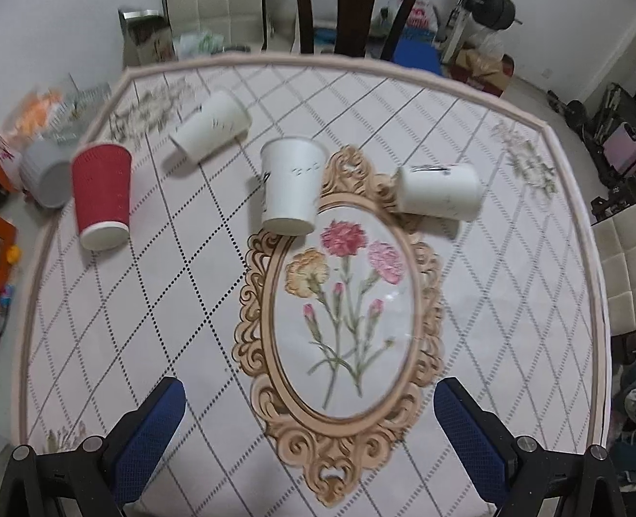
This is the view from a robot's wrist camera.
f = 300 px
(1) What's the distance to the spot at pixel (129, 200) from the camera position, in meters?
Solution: approx. 0.333m
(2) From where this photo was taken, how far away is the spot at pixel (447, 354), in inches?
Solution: approx. 11.4in
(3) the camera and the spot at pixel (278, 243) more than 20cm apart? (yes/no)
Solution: yes
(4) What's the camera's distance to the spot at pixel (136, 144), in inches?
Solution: approx. 14.5in
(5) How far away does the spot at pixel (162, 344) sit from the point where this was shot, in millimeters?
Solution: approx. 273mm
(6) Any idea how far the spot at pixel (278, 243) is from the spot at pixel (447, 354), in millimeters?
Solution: approx. 222mm
